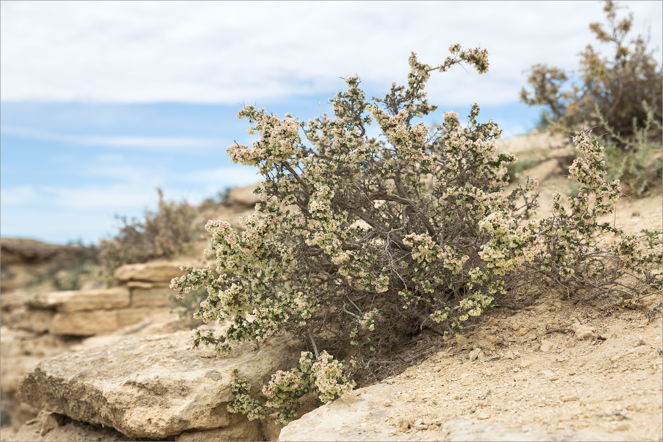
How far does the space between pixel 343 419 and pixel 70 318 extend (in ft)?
35.5

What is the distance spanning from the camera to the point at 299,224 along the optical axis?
5289 millimetres

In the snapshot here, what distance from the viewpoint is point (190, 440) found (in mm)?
5383

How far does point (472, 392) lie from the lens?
4.15m

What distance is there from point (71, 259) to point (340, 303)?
18.4 m

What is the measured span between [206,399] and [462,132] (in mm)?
4040

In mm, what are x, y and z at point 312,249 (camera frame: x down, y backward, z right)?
(319, -5594, -212)

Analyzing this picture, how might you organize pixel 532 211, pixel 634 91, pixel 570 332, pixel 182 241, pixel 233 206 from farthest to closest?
pixel 233 206, pixel 182 241, pixel 634 91, pixel 532 211, pixel 570 332

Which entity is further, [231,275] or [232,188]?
[232,188]

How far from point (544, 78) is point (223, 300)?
979 cm

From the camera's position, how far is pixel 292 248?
5371mm

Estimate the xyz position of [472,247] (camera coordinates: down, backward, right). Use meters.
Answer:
(0.28, -5.39, 1.50)

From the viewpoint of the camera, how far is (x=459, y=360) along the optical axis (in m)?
4.84

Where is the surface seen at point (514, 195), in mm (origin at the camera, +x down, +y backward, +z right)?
(-286, -5777, 2086)

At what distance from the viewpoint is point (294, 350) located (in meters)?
6.01

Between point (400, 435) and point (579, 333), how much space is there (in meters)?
2.05

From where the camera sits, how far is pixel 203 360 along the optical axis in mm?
6031

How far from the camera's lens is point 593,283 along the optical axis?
507 centimetres

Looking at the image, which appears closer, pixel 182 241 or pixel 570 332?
pixel 570 332

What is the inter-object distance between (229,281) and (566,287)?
3484mm

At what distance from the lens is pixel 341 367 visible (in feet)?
15.1

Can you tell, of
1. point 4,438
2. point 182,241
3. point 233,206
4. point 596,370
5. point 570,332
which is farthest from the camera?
point 233,206
